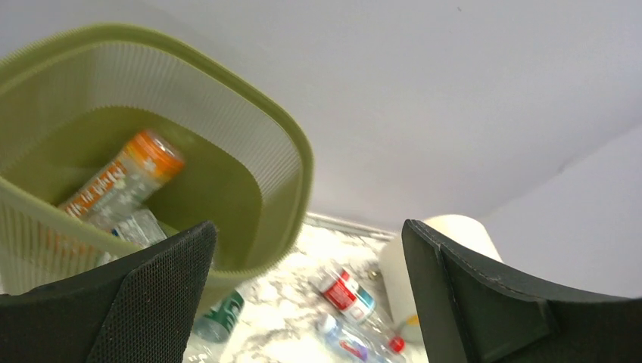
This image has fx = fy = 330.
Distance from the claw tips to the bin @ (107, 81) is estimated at 30.9 cm.
